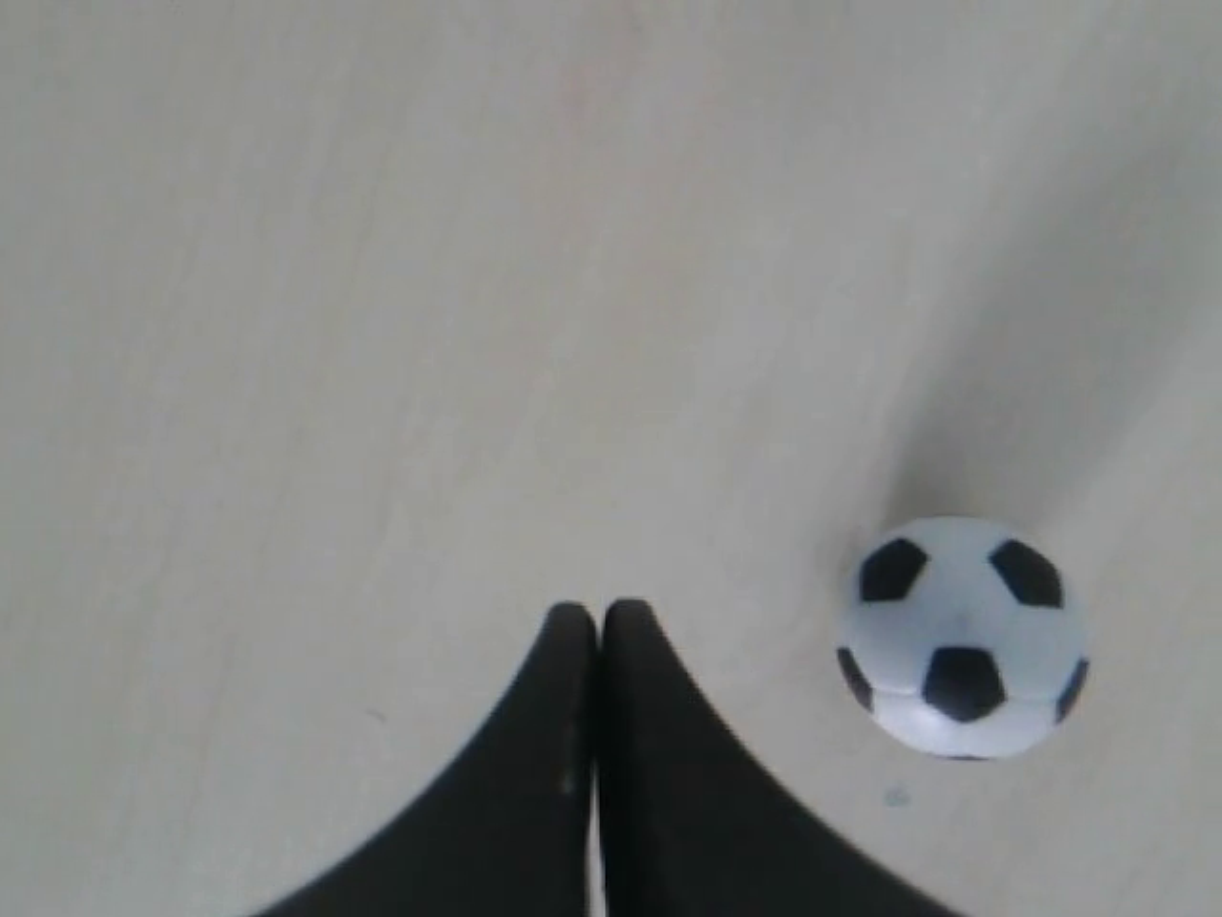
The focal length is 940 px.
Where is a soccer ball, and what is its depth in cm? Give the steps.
Pixel: (965, 637)
Opposite edges: (938, 757), (993, 525)
Apparent size = sqrt((993 - 938)^2 + (757 - 525)^2) = 238 px
Actual size ≈ 3.2 cm
Depth = focal length * actual size / apparent size = 940 * 3.2 / 238 = 12.6 cm
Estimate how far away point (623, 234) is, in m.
0.14
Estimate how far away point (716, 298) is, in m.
0.14
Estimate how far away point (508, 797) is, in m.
0.07
